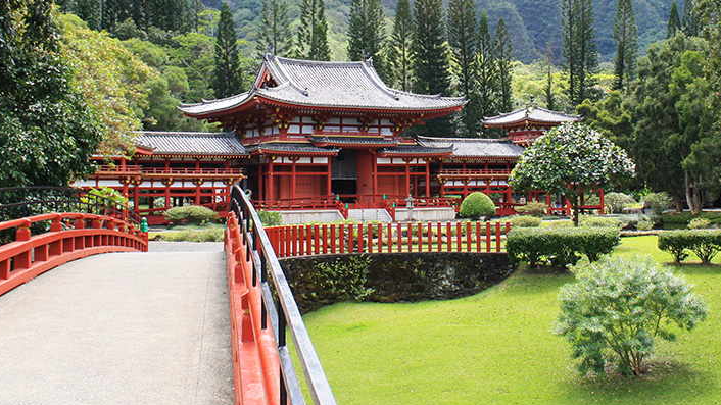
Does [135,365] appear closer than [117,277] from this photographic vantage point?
Yes

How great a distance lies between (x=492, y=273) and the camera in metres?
16.0

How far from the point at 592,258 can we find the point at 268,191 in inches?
650

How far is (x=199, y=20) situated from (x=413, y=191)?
135 ft

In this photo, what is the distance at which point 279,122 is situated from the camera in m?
28.3

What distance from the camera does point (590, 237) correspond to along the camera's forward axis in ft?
48.0

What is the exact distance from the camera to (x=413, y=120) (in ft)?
103

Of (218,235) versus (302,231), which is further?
(218,235)

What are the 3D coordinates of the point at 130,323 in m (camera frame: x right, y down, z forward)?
(-2.10, 1.10, 6.67)

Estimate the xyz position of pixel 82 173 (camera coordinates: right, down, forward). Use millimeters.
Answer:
(-4825, -534, 12520)

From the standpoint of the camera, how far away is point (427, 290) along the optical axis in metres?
16.2

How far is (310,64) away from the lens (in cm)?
3315

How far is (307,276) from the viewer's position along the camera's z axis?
51.6 feet

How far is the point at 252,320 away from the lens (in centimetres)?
446

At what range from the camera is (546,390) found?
9.31 meters

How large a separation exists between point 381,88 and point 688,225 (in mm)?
15040

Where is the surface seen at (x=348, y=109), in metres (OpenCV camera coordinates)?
(-0.45, -3.93, 28.61)

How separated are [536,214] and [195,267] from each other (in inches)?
755

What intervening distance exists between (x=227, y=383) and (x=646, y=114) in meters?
32.5

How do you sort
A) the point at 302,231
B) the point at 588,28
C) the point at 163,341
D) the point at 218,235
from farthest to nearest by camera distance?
the point at 588,28 > the point at 218,235 > the point at 302,231 > the point at 163,341

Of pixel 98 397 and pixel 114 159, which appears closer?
pixel 98 397

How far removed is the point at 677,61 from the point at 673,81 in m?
1.83

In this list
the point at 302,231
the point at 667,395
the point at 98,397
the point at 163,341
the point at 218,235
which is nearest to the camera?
the point at 98,397
